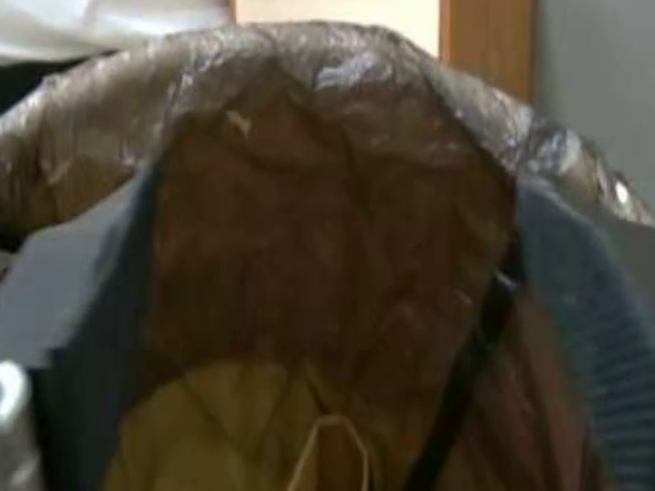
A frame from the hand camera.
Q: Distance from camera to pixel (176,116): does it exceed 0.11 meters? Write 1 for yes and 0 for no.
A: 1
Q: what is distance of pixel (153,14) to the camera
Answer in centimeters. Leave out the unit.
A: 93.7
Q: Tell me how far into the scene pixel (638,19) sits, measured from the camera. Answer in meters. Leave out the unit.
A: 0.995
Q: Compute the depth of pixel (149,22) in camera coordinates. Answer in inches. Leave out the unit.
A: 36.6
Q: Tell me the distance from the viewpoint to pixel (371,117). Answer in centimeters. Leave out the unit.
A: 21.9
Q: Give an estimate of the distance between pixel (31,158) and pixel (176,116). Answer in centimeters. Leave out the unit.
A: 4.5
